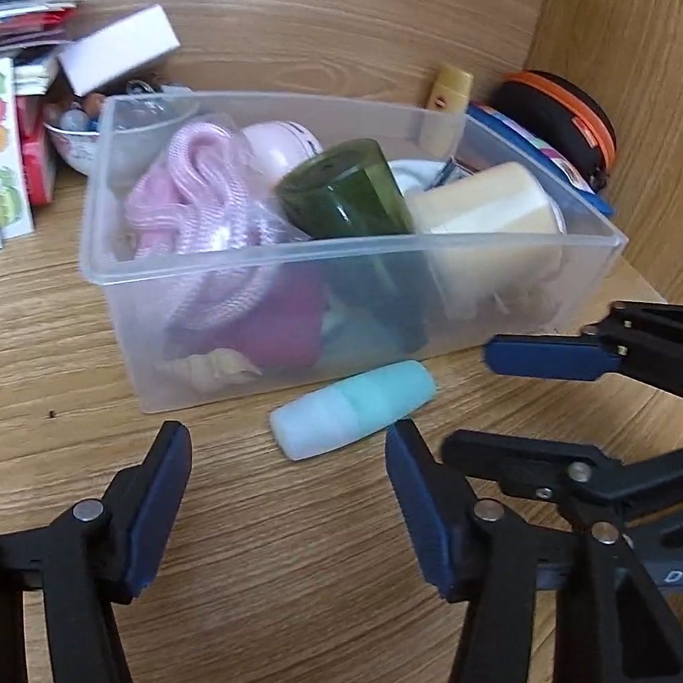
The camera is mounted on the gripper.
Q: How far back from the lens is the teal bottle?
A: Approx. 15.0 centimeters
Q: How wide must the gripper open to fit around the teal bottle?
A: Approx. 2.4 centimeters
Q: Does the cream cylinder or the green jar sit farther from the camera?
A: The cream cylinder
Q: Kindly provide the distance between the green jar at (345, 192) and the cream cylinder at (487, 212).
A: Approx. 7.2 centimeters
